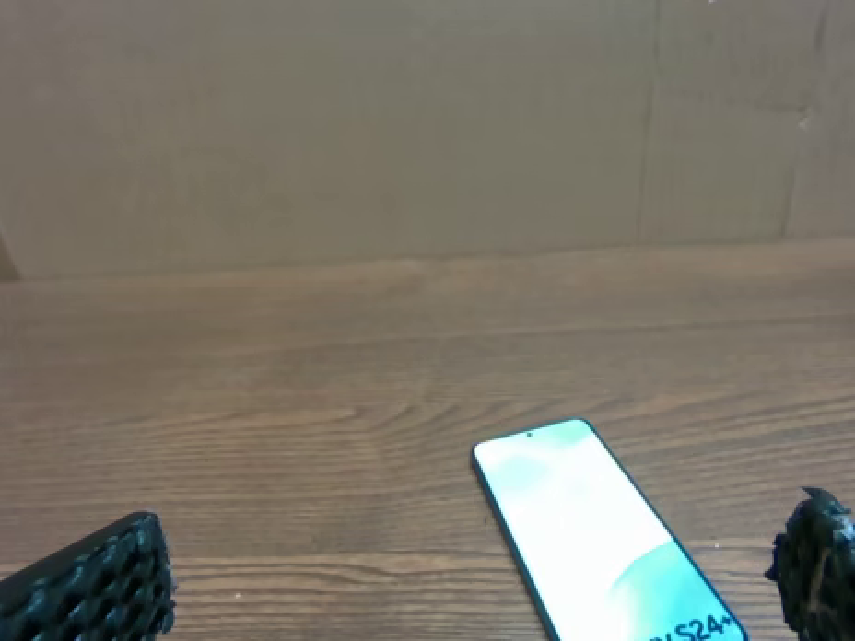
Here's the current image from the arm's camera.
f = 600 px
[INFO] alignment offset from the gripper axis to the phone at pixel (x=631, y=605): 7 cm right, 15 cm down
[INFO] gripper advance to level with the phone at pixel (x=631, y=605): 11 cm
